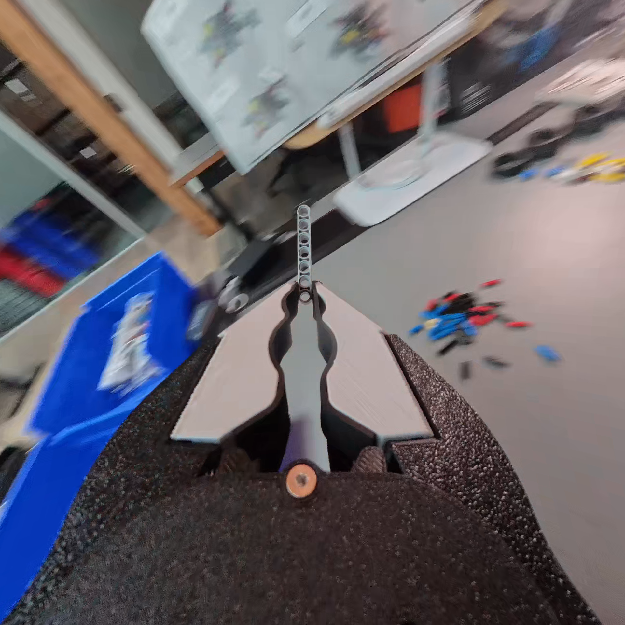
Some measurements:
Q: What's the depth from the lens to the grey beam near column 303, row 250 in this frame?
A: about 14.4 cm
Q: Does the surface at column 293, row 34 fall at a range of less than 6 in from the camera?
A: no
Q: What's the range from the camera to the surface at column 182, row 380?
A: about 7.8 cm
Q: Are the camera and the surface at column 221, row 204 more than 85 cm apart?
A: yes
